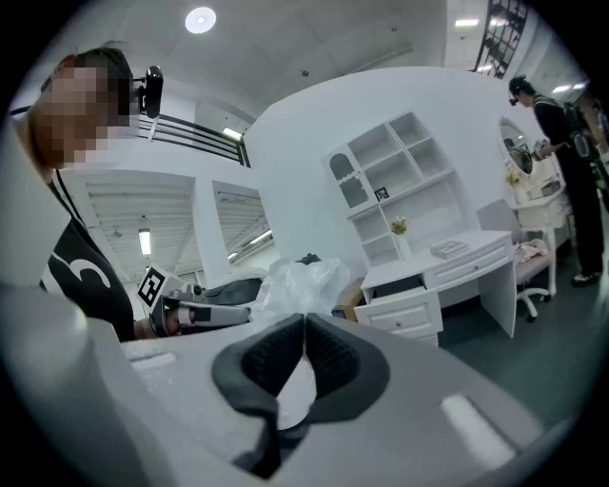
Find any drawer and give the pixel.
(399, 288)

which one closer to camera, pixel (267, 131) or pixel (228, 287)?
pixel (228, 287)

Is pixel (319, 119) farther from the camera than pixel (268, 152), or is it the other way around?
pixel (268, 152)

